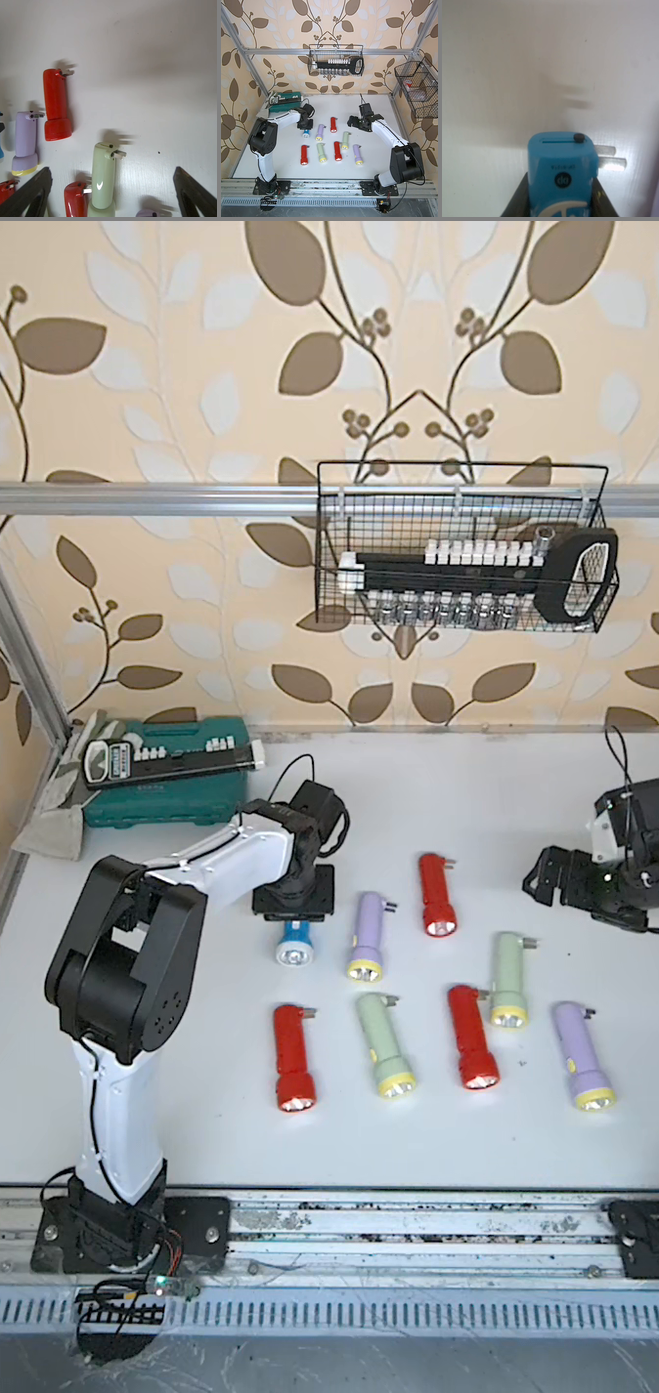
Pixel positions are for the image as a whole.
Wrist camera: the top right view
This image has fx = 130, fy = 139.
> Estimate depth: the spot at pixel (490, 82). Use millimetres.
102
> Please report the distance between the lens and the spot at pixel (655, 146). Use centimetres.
10.0
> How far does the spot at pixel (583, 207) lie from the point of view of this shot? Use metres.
0.072
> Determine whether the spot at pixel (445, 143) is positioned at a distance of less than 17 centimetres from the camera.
Yes.
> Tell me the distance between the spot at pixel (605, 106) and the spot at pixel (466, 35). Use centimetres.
11.0
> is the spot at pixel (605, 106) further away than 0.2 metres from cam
No.
